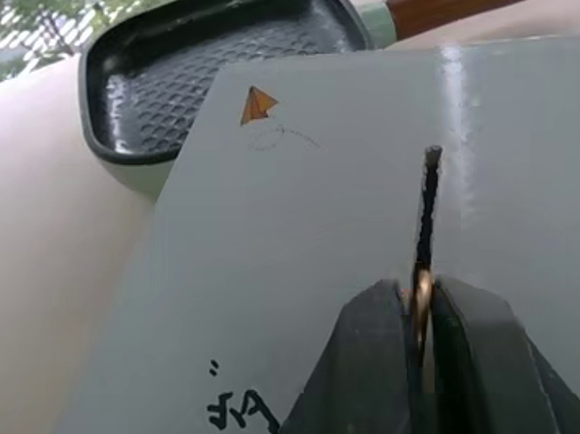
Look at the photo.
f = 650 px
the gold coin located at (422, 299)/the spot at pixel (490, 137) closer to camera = the gold coin located at (422, 299)
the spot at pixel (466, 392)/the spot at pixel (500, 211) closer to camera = the spot at pixel (466, 392)
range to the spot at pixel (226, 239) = 137 millimetres
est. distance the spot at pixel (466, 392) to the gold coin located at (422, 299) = 24 millimetres
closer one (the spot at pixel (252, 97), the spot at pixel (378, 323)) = the spot at pixel (378, 323)
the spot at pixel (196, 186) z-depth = 152 millimetres
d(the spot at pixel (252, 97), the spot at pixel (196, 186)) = 32 millimetres
